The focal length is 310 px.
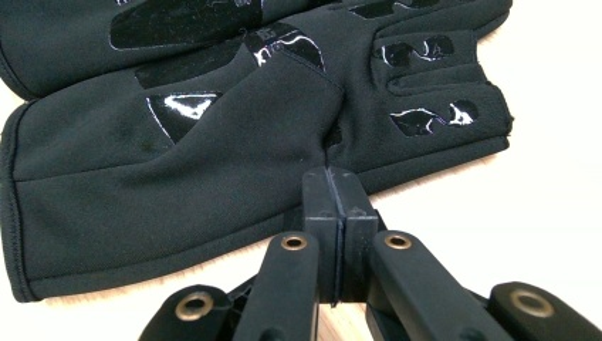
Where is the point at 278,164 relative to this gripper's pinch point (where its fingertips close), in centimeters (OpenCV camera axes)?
(-1.7, -0.9, 1.2)

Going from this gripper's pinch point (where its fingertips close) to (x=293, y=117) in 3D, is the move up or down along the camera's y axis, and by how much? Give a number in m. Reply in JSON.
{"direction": "up", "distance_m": 0.029}

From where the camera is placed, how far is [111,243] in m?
0.10

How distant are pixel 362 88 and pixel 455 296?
0.356 feet

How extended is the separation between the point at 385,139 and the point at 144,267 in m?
0.10

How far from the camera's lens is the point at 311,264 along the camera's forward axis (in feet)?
0.20

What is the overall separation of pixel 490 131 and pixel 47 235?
18.1 centimetres

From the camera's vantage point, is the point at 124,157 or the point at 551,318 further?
the point at 124,157

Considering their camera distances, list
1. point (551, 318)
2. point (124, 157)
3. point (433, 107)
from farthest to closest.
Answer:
point (433, 107)
point (124, 157)
point (551, 318)

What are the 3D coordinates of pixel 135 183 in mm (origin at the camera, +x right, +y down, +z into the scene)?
(-62, 5, 116)

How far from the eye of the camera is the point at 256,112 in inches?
4.94

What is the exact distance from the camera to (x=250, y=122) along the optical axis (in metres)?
0.12

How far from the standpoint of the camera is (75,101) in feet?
0.46

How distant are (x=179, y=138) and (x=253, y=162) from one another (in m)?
0.03

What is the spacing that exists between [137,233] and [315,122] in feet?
0.26

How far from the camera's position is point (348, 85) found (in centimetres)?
14.3

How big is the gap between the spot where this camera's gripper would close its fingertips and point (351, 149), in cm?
2.9

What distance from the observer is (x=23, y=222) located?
11.0cm

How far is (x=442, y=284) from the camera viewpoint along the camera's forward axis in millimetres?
55

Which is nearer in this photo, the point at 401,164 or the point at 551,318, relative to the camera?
the point at 551,318

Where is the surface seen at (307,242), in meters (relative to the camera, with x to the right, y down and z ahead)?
(0.002, 0.016, 0.068)

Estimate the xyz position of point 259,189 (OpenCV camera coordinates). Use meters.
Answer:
(-0.016, 0.007, 0.117)

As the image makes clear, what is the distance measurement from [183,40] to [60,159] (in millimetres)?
83

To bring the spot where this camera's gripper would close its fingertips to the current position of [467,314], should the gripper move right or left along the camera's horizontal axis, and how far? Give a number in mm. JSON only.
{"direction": "right", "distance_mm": 17}

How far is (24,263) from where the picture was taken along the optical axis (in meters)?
0.10

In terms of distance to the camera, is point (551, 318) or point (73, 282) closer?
point (551, 318)

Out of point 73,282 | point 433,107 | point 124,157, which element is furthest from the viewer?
point 433,107
